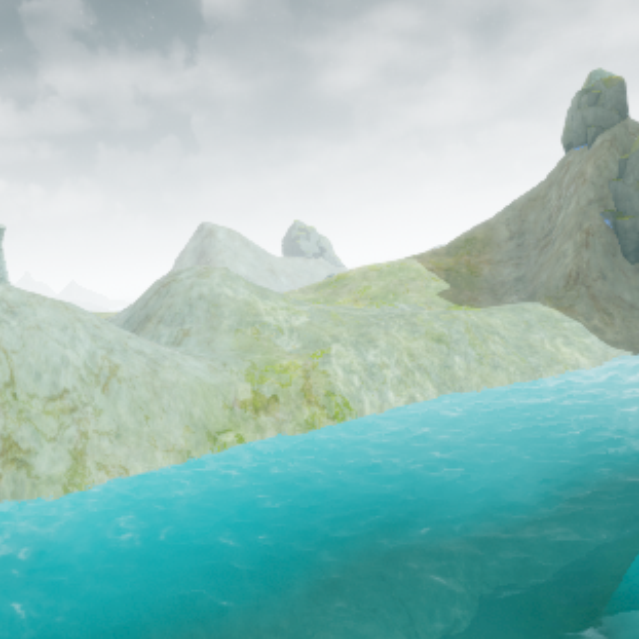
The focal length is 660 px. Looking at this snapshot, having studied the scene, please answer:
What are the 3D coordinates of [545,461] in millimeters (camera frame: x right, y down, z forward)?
(10593, 6786, 30300)

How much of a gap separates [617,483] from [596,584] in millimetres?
7858

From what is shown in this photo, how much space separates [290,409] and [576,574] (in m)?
14.2

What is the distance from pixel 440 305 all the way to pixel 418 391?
543 inches

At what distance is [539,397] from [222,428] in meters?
16.6

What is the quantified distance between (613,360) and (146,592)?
95.1 ft

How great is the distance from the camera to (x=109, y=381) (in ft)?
93.5

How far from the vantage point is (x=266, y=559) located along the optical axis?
23.9 metres

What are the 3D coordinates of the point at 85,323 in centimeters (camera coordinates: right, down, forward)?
(-1063, 35, 2993)

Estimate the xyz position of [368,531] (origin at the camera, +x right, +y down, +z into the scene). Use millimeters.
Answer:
(2064, 8963, 26738)

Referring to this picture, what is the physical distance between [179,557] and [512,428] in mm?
17464

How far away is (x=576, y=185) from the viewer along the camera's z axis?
4852 centimetres

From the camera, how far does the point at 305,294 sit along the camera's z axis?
51.6m

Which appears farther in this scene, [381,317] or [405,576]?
[381,317]

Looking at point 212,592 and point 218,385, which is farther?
point 218,385

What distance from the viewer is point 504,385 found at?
3463 centimetres

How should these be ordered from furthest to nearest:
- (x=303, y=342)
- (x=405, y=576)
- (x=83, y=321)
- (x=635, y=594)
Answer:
(x=303, y=342) > (x=83, y=321) > (x=405, y=576) > (x=635, y=594)

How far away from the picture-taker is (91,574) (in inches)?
865

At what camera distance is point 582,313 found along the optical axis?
4163 centimetres

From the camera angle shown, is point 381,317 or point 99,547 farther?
point 381,317

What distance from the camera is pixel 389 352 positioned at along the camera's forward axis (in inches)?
1373

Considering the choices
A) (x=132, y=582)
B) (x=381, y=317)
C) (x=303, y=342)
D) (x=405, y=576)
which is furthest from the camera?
(x=381, y=317)

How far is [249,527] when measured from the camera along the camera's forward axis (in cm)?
2479
